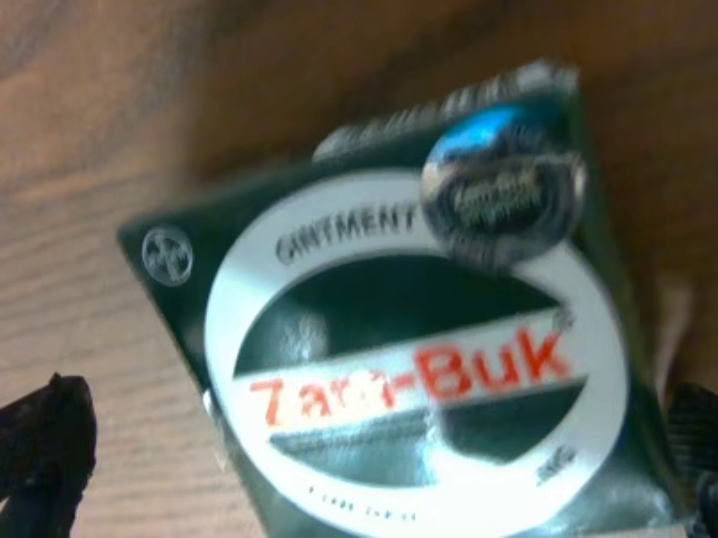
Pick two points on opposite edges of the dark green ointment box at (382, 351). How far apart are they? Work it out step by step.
Physical span ≈ 5.9 cm
Endpoints: (206, 398), (629, 286)
Apparent span = √((629 - 206)² + (398 - 286)²) = 438 px
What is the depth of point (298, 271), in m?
0.073
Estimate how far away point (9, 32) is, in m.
0.098
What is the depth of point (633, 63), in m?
0.079
